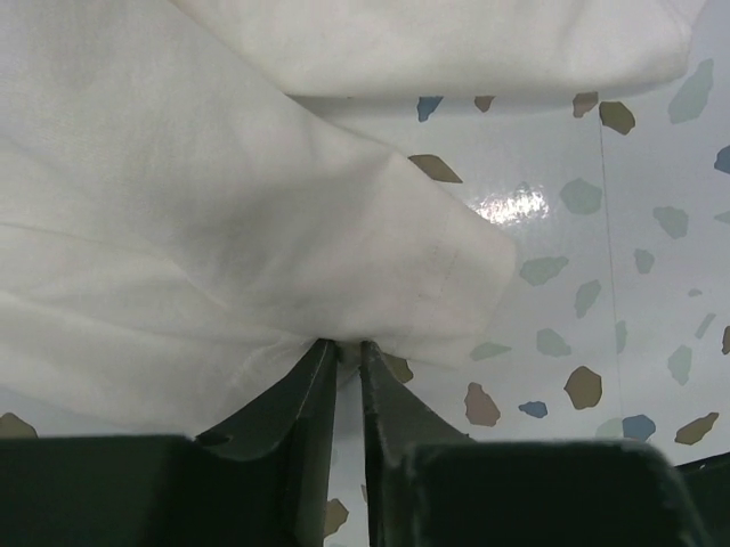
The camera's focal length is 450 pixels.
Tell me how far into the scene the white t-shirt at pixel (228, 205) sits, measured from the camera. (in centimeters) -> ~11.4 cm
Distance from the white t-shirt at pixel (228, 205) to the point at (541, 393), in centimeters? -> ~12.9 cm
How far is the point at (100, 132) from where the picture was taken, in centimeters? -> ~10.3 cm
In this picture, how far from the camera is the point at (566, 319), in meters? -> ~0.159 m
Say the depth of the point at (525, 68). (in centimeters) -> ~11.4 cm
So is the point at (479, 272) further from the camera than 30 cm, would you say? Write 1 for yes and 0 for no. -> 0
